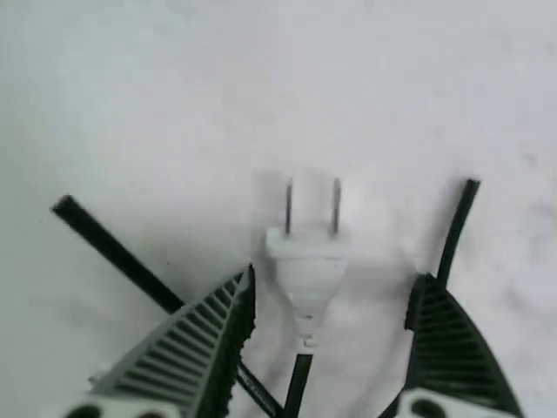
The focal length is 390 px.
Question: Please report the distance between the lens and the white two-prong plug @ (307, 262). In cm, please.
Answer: 11.8 cm

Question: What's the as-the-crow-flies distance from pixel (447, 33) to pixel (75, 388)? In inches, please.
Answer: 6.6 in

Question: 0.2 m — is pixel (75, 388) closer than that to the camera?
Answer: Yes

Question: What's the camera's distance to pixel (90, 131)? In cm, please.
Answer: 11.1 cm

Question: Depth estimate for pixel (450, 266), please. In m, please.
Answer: 0.123 m

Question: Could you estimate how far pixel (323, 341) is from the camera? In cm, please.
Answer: 13.8 cm

